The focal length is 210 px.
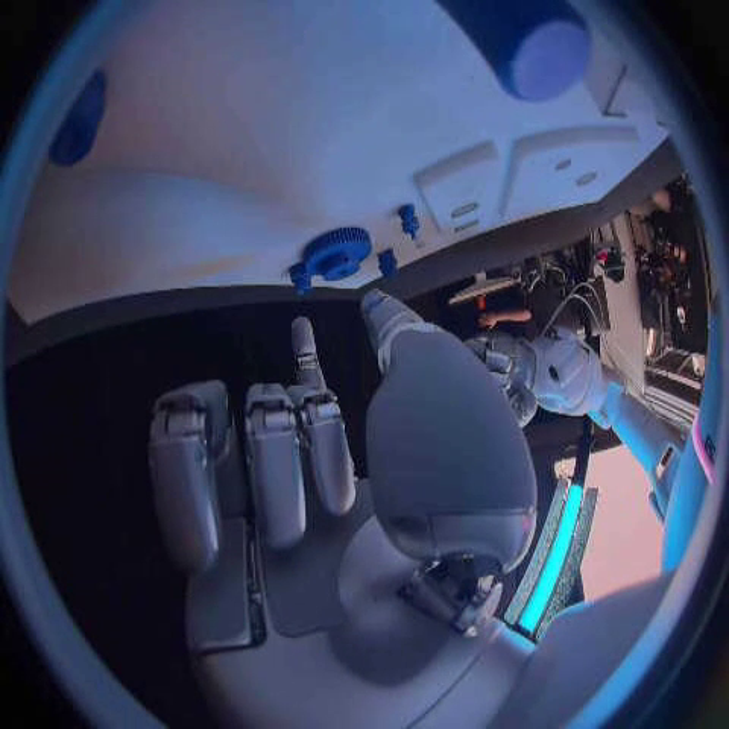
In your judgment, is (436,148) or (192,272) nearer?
(436,148)

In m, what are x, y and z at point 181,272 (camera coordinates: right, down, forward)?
(-0.123, -0.050, 0.103)

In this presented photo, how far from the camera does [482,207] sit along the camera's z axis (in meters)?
0.14

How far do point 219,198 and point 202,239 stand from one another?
0.107 feet

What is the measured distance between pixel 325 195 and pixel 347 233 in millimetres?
48

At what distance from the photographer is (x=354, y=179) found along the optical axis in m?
0.09

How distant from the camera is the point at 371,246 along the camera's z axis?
0.17m

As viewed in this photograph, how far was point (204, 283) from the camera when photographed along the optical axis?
133 millimetres

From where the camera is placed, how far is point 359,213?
0.13m

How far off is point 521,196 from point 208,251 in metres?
0.25

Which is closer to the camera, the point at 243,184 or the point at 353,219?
the point at 243,184

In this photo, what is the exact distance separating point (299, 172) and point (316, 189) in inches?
0.70

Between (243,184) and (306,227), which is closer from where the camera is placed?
(243,184)

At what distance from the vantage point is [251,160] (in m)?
0.06

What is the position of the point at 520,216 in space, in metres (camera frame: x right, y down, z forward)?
(0.182, -0.133, 0.166)

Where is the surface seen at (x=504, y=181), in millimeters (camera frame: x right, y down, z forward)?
(106, -107, 104)

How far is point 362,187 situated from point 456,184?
0.06 metres

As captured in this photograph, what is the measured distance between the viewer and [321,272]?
171 mm

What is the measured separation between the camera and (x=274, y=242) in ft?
0.42

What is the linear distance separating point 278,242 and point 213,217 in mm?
57

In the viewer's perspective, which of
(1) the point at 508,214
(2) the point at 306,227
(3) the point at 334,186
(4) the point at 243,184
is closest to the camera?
(4) the point at 243,184

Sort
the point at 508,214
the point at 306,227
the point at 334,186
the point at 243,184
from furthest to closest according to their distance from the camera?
the point at 508,214 → the point at 306,227 → the point at 334,186 → the point at 243,184

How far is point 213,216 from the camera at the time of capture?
75mm
